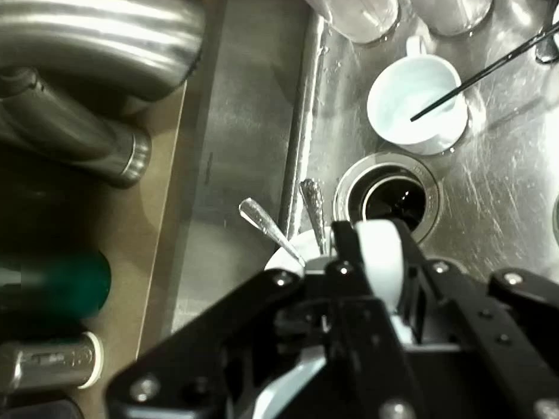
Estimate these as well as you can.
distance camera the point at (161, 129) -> 16.0 inches
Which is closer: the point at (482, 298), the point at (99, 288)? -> the point at (482, 298)
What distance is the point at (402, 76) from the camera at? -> 16.7 inches
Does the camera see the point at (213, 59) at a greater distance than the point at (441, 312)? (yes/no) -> yes
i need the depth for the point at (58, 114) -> 12.8 inches
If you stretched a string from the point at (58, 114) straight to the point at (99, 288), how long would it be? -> 6.0 inches
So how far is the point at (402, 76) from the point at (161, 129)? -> 9.3 inches
